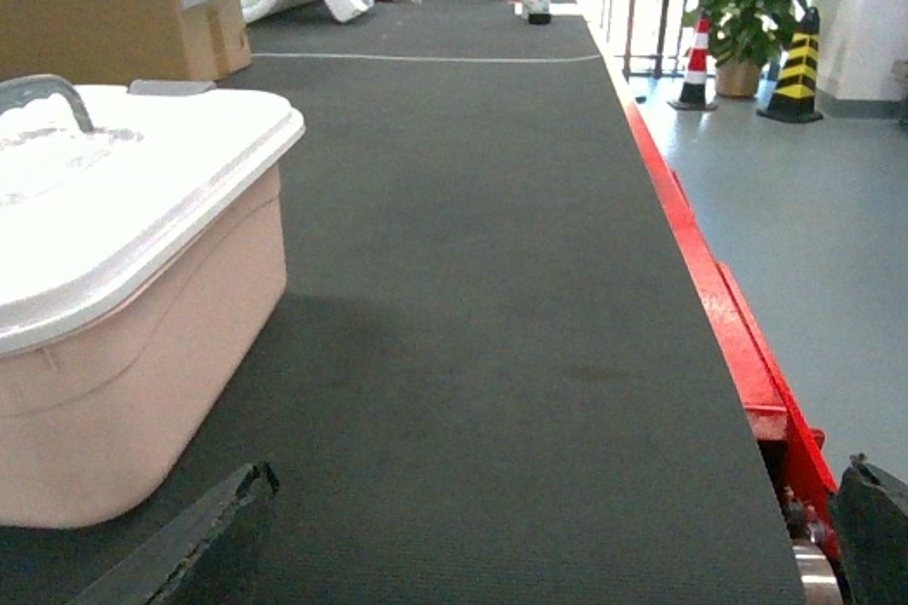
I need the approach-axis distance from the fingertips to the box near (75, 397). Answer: 6.7 in
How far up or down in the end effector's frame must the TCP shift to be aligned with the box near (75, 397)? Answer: Down 4.3 in
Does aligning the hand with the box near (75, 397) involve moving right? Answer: No
